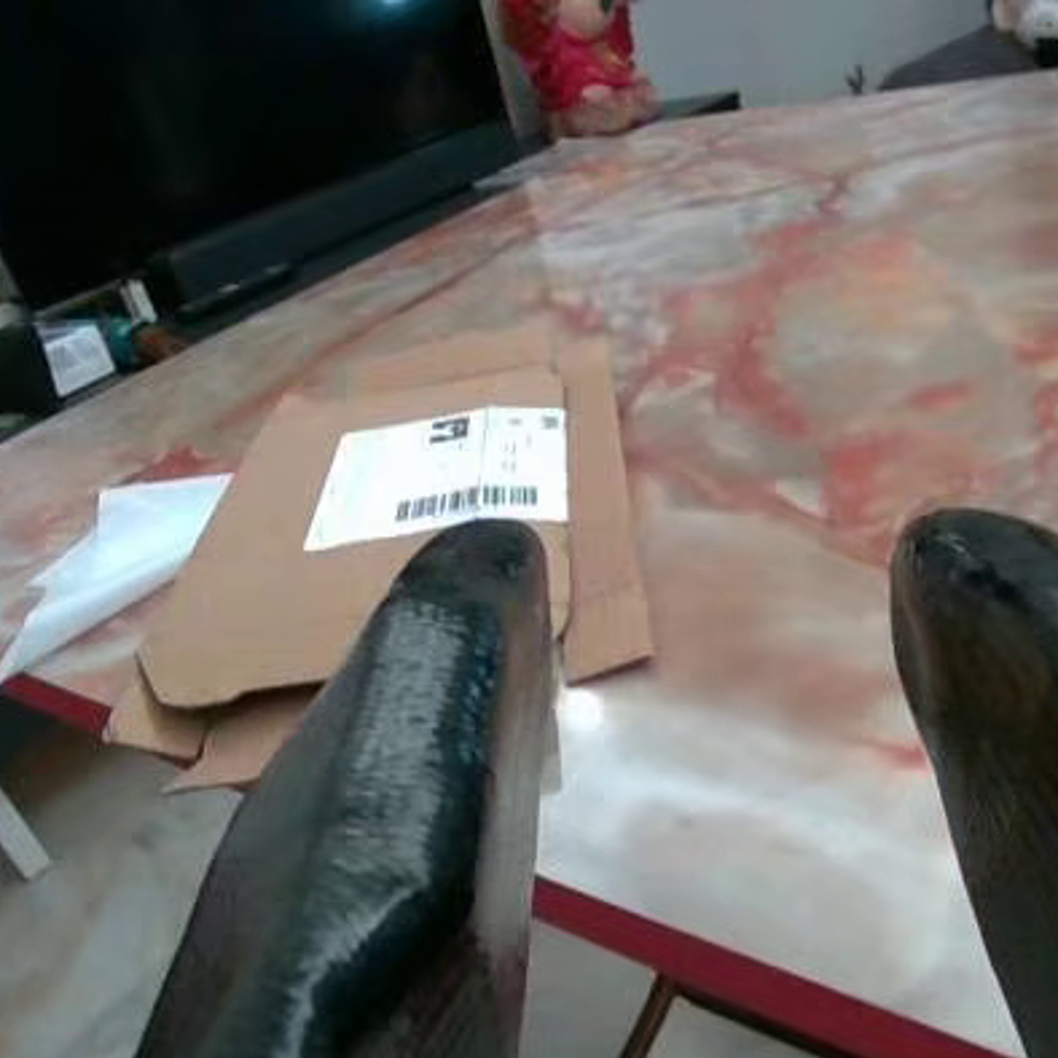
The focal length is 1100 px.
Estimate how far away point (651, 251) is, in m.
0.663
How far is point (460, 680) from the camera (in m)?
0.066
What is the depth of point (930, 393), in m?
0.402
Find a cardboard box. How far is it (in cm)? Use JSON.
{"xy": [261, 618], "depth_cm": 35.5}
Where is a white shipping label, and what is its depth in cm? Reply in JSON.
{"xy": [487, 463], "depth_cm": 41.4}
